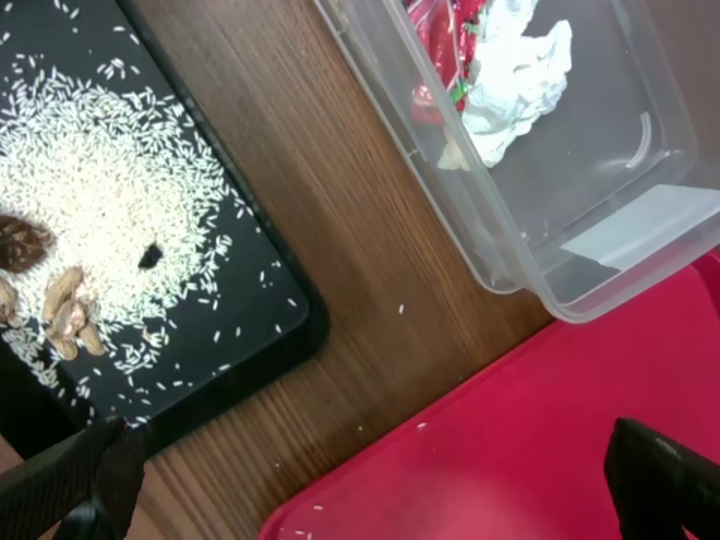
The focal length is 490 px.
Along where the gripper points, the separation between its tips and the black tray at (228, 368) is 0.185 meters.
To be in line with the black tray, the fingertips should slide 0.094 meters to the left.
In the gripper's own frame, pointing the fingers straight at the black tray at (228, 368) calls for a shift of 0.094 meters to the left and 0.123 meters down.
